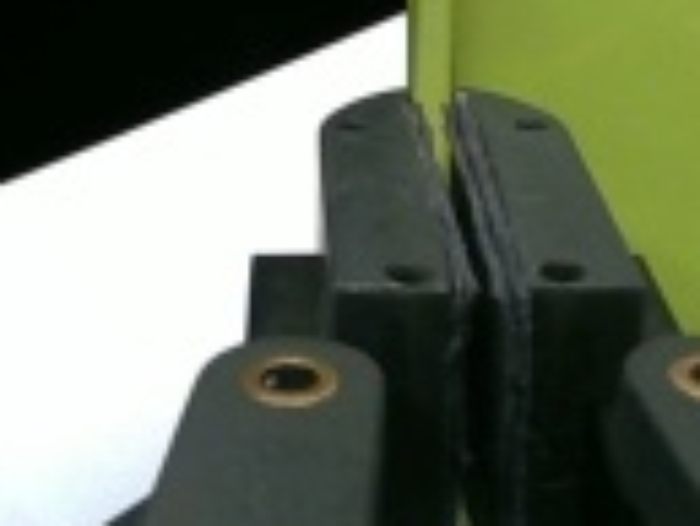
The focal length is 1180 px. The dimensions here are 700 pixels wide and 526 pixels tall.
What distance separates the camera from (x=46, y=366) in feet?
1.203

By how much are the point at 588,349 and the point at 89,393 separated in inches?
11.46

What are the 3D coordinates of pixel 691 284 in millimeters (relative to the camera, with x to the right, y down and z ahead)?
(48, 3, 168)

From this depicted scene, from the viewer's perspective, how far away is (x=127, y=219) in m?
0.444

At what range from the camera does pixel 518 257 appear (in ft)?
0.269

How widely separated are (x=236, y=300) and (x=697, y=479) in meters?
0.325

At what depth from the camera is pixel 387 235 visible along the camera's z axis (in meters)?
0.086

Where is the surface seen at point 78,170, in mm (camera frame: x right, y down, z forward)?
(-113, -39, 488)

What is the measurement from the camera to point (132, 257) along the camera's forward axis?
0.419m

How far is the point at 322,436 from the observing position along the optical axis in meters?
0.067

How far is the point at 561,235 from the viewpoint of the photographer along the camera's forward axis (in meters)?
0.085

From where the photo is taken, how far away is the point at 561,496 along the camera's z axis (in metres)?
0.082

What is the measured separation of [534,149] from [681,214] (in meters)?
0.081

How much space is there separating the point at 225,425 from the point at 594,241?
0.103 feet

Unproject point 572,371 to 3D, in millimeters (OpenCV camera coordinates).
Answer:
(15, 7, 79)

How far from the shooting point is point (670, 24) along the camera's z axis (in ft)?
0.617

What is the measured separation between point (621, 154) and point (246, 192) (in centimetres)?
28.5
